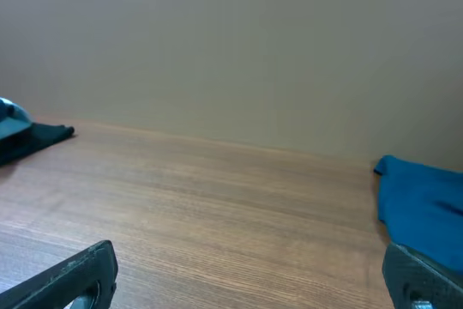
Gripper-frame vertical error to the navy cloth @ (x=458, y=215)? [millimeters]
Down: 179 millimeters
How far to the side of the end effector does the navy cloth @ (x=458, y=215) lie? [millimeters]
Right: 295 millimeters
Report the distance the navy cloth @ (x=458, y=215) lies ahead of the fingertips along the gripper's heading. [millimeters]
262 millimeters
